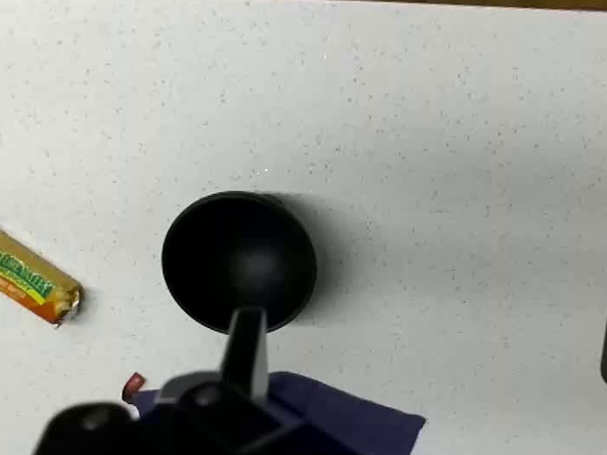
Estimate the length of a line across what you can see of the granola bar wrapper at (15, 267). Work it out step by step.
Actual size ~ 4.3 cm
Opposite edges: (1, 291), (27, 248)
Size in pixels = sqrt((27 - 1)**2 + (291 - 248)**2) = 50 px
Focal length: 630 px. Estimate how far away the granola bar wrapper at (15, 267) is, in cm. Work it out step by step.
Depth = focal length * actual size / size in pixels = 630 * 4.3 / 50 = 54.2 cm
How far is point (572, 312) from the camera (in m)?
0.549
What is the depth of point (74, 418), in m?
0.106
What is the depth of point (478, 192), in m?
0.514
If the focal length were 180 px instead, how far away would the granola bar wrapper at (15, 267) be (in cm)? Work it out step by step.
Depth = focal length * actual size / size in pixels = 180 * 4.3 / 50 = 15.5 cm
